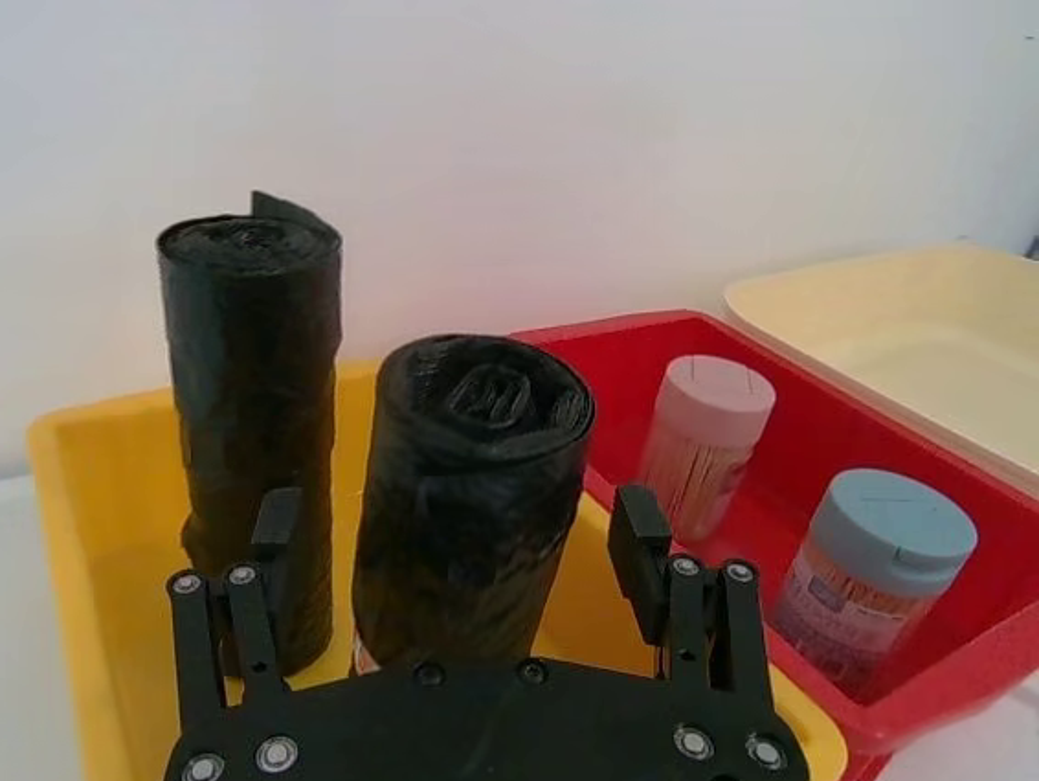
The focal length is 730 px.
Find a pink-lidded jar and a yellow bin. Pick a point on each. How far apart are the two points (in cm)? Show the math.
Pink-lidded jar: at (715, 403), depth ≈ 34.8 cm
Yellow bin: at (107, 467), depth ≈ 32.0 cm
Gap in the image plane ≈ 28.2 cm
Depth gap = 34.8 − 32.0 = 2.8 cm
Straight-line distance = √(gap in the image plane² + depth gap²) = √(28.2² + 2.8²) = 28.3 cm
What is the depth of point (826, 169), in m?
0.538
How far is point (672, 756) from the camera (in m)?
0.112
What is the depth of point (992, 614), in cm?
33.4
